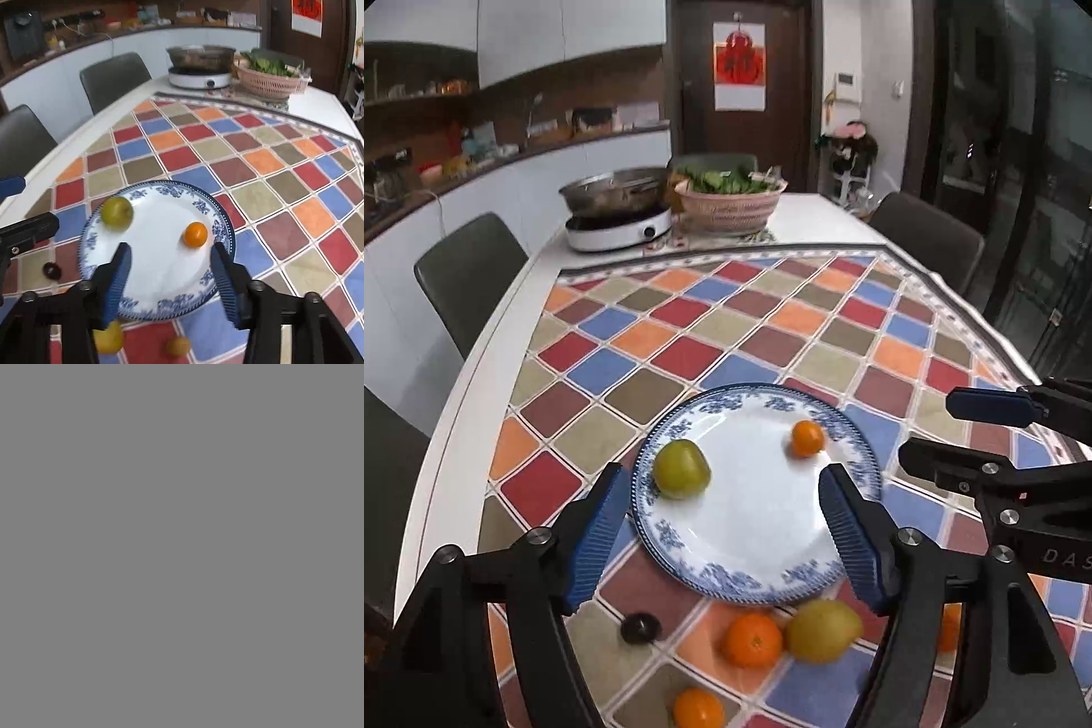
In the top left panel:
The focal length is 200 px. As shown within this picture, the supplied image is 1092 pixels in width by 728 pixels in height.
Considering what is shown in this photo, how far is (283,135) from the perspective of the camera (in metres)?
0.45

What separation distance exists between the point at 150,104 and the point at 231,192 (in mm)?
423

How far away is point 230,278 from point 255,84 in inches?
24.46

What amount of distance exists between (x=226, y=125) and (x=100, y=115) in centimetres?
39.8

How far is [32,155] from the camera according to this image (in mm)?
656

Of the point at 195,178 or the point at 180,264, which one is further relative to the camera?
the point at 195,178

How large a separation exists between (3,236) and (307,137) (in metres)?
0.58

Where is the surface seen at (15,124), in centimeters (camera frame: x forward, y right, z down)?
(58.4, -67.5, -24.9)

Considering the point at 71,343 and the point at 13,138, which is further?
the point at 13,138

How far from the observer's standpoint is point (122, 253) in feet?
0.36

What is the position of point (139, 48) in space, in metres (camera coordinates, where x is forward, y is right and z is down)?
(1.307, -0.316, -1.066)

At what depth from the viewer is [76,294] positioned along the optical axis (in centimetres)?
6.7

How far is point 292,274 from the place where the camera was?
218mm

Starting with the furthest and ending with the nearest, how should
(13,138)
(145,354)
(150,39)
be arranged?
(150,39) > (13,138) > (145,354)

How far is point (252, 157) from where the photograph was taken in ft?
1.27

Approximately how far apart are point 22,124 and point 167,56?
154.9cm

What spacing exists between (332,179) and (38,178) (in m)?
0.66

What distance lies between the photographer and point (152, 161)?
0.39 m

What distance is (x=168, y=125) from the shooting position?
1.612 ft

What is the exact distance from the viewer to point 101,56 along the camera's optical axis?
101.4 centimetres

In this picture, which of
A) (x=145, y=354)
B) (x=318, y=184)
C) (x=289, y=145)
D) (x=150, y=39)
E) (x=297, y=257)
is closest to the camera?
(x=145, y=354)

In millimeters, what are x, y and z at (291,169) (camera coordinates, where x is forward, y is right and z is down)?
(360, 221, -28)
